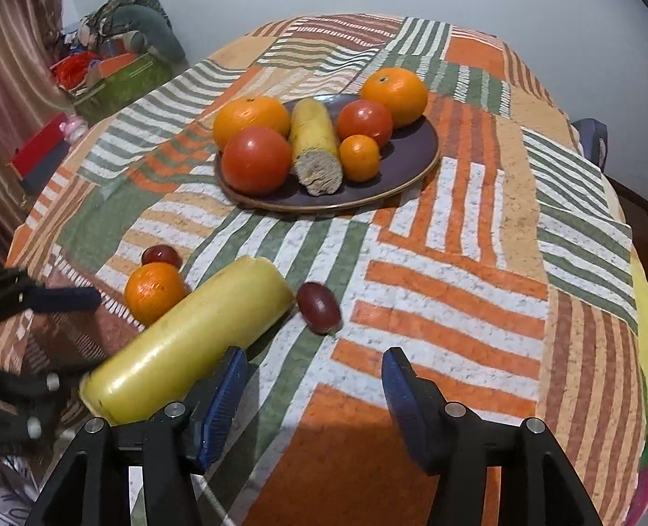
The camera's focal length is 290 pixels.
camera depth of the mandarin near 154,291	130 mm
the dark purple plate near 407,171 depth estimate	192 mm
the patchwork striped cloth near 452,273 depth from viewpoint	148 mm
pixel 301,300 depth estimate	136 mm
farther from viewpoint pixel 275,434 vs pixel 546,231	Pixel 546,231
